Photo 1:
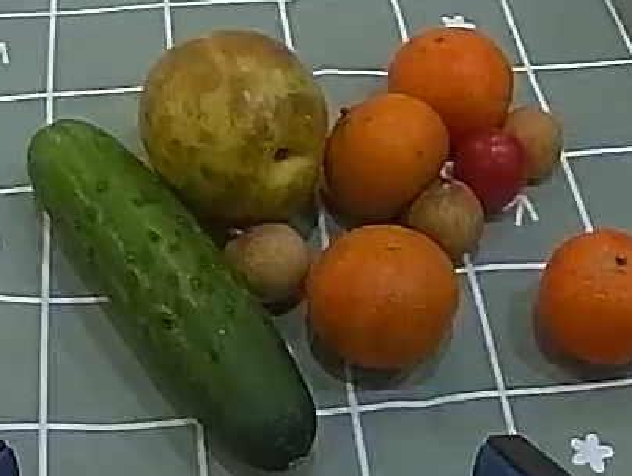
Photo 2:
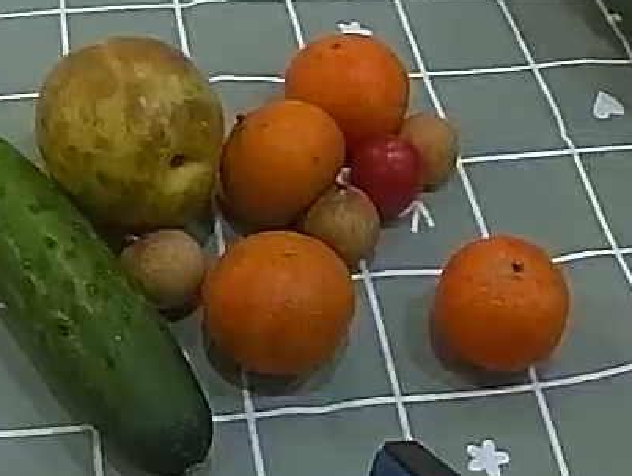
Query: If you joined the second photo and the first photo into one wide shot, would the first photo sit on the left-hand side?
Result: yes
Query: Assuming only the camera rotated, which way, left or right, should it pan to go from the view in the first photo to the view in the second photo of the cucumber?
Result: right
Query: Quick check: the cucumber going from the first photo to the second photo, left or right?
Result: left
